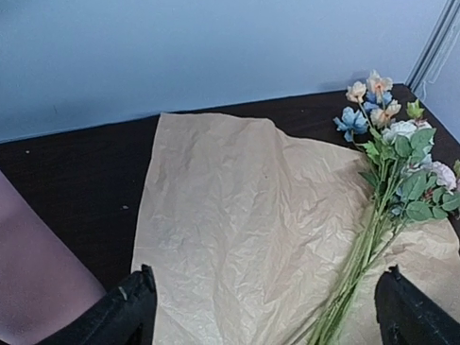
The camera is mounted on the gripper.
Q: Suppose the image were accidentally flipped top-to-bottom. On which side of centre would the bouquet then be, right or left? Format: JSON
A: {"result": "right"}
Q: To lose sight of the bouquet as quickly as possible by panning, which way should the camera go, right or left? Format: JSON
A: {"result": "left"}
